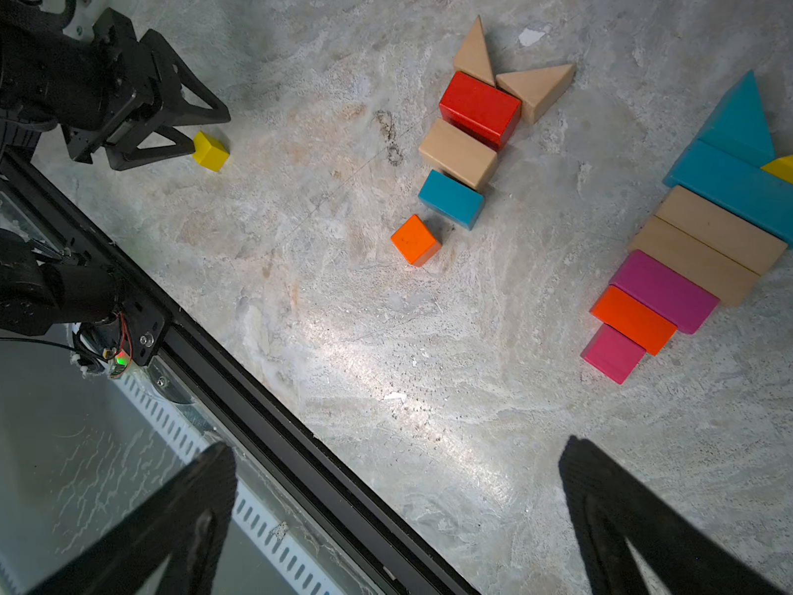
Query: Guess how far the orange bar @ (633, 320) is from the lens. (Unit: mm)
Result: 248 millimeters.
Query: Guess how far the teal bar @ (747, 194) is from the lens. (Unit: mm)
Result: 230 millimeters.
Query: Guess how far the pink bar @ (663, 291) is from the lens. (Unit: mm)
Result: 243 millimeters.
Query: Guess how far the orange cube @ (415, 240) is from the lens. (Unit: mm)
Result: 292 millimeters.
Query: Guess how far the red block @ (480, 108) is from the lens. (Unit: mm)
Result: 276 millimeters.
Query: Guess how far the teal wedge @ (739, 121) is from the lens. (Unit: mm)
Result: 224 millimeters.
